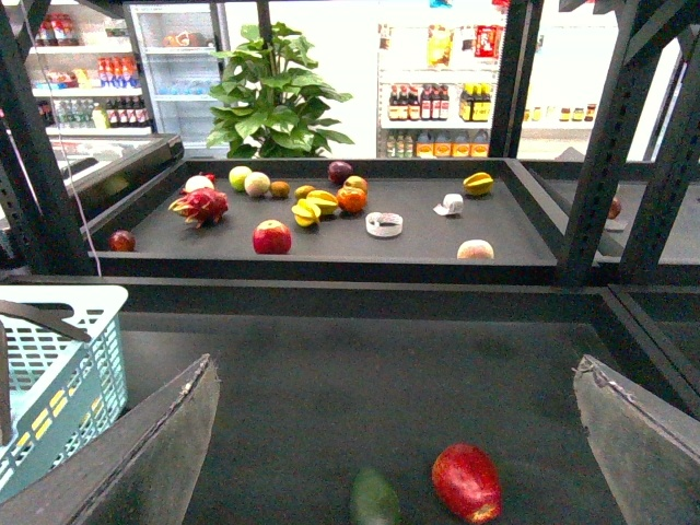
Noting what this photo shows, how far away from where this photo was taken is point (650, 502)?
0.253 ft

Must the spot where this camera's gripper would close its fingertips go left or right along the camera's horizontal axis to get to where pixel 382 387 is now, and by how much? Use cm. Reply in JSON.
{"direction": "right", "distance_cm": 4.3}

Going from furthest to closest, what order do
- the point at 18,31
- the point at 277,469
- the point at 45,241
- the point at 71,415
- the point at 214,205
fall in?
the point at 214,205, the point at 45,241, the point at 18,31, the point at 277,469, the point at 71,415

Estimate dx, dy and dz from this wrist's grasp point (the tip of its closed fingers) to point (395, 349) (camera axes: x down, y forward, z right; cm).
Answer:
(12.3, 67.5, 7.2)

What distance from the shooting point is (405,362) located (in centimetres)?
74.5

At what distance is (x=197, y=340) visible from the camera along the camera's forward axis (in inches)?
32.06

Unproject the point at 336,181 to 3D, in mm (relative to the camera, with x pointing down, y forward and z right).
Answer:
(-295, 1486, -49)

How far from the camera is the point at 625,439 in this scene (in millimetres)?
82

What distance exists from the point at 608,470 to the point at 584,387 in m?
0.02

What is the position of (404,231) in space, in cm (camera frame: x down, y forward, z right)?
(-9.7, 116.9, 14.3)

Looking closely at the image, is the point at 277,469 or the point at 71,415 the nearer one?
the point at 71,415

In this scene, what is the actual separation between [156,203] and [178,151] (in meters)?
0.32

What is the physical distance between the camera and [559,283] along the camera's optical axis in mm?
847

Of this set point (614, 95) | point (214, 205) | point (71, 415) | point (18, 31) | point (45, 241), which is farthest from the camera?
point (214, 205)

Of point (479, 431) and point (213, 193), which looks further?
point (213, 193)

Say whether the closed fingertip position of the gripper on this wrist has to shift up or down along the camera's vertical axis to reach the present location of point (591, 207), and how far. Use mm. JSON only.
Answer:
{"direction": "up", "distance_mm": 129}

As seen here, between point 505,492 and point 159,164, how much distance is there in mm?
1408

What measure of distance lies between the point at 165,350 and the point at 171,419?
2.596 feet

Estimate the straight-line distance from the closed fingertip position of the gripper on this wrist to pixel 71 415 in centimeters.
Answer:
54.2

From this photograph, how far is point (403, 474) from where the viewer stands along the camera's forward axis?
0.56 metres

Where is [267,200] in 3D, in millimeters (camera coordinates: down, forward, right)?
(-213, 1385, -265)

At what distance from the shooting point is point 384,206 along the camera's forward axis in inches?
51.99

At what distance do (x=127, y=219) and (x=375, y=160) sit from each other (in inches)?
31.75

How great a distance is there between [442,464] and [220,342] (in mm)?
464

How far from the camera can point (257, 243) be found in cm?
105.0

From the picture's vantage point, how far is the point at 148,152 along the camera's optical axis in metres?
1.42

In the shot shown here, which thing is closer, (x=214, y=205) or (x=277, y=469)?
(x=277, y=469)
